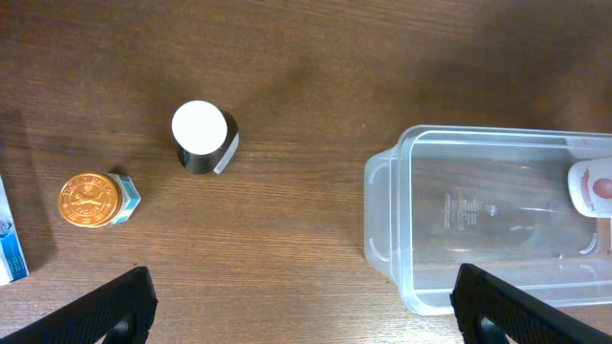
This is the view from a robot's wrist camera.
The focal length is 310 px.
sideways alignment to the jar at pixel (98,201) (cm):
left: 14.7
axial distance tip to the jar at pixel (98,201) (cm):
11.6
